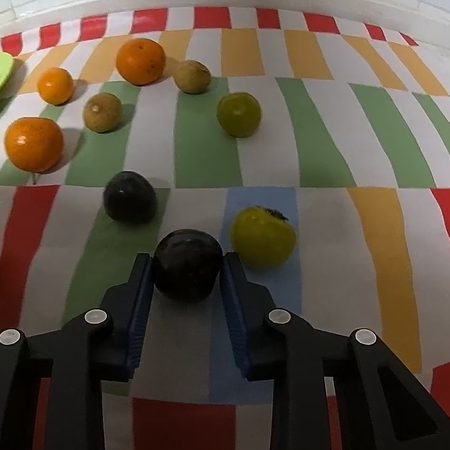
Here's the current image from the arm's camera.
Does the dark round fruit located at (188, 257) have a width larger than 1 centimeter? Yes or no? yes
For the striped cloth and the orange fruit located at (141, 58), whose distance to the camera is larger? the orange fruit
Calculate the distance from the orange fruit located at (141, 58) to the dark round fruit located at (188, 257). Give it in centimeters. 17 centimeters
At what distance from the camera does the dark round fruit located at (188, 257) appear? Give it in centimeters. 11 centimeters
